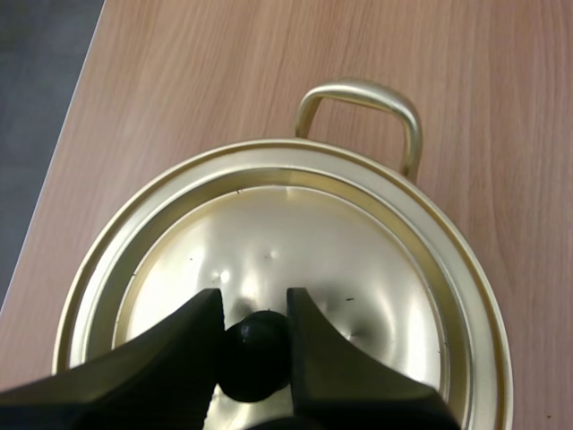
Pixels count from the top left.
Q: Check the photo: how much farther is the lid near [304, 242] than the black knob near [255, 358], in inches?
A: 1.3 inches
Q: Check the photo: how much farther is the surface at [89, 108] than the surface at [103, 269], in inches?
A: 5.1 inches
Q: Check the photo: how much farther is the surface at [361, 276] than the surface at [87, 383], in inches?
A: 3.1 inches
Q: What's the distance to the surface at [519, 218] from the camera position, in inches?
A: 7.5 inches
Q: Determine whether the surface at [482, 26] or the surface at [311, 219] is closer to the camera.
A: The surface at [311, 219]
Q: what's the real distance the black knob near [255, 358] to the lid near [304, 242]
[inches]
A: 2.1 inches
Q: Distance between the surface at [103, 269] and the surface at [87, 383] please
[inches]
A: 3.8 inches
